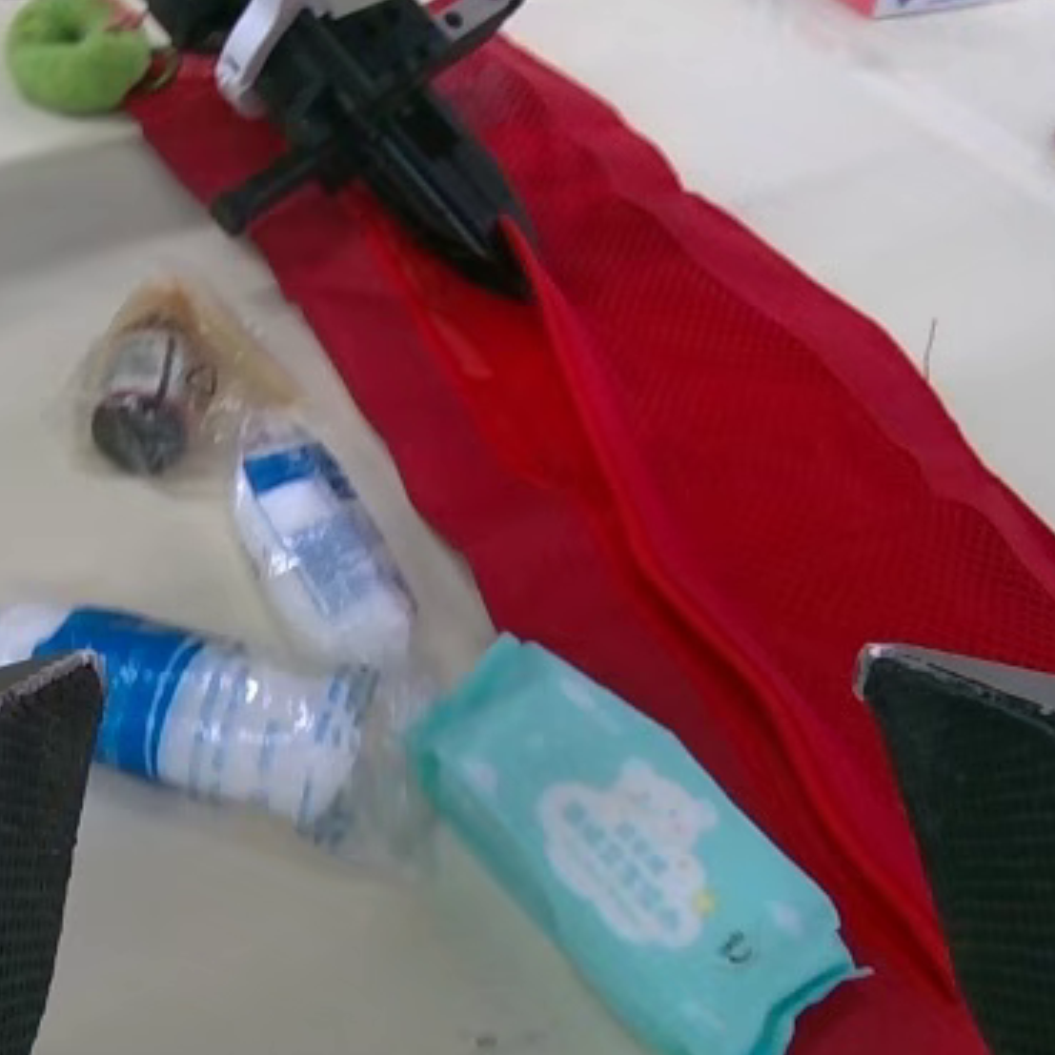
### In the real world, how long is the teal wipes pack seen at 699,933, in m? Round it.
0.09

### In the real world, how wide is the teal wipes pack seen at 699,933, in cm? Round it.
5

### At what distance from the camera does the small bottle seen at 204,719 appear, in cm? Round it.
23

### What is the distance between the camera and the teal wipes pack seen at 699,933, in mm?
211

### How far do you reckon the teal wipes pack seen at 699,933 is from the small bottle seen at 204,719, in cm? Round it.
11

